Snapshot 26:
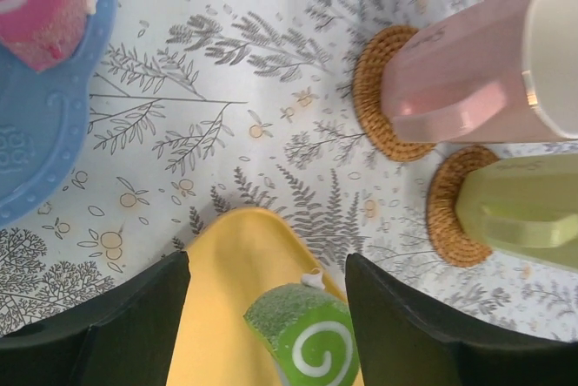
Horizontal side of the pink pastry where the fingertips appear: right
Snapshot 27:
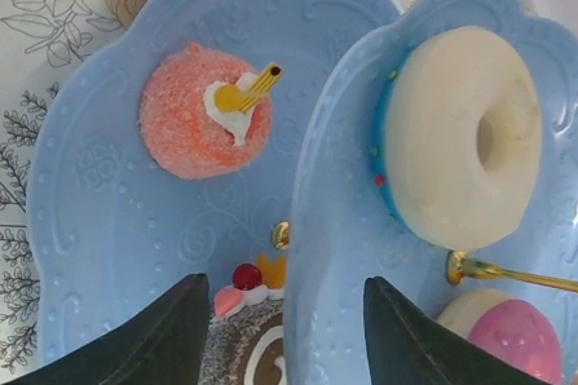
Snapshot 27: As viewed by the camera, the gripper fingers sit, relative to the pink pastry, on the right.
